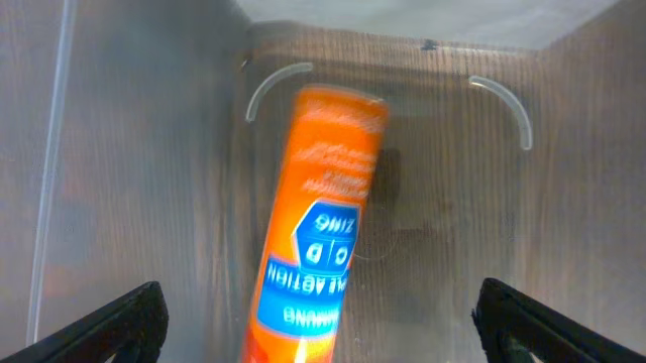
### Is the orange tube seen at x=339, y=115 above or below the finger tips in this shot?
Above

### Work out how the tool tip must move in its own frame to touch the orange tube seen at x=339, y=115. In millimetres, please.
Right by 5 mm, up by 48 mm, forward by 21 mm

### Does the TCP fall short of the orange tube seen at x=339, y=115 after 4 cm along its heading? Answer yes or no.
No

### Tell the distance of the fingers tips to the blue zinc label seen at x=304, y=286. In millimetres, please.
6 mm

